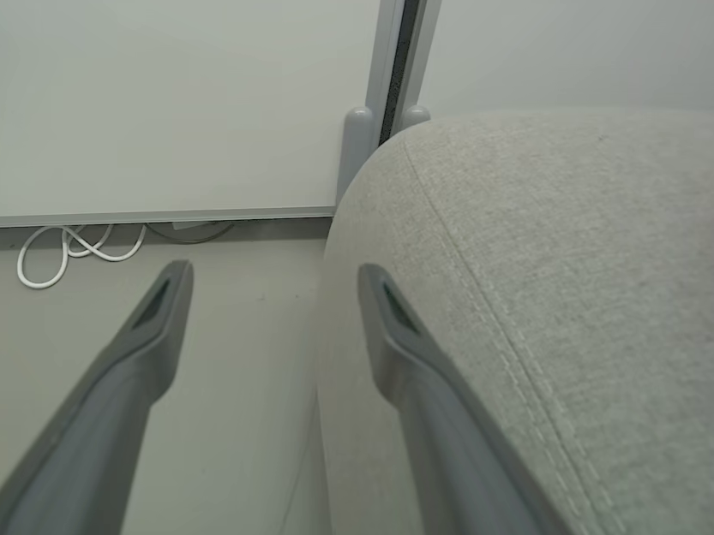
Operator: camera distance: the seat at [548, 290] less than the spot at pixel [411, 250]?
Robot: yes
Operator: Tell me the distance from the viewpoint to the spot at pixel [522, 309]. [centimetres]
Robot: 16.7 centimetres
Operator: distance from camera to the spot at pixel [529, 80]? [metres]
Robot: 0.609 metres
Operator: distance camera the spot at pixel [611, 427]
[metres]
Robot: 0.131 metres
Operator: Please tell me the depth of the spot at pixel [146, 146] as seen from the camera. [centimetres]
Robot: 53.3 centimetres
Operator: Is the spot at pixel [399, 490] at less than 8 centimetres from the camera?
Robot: no
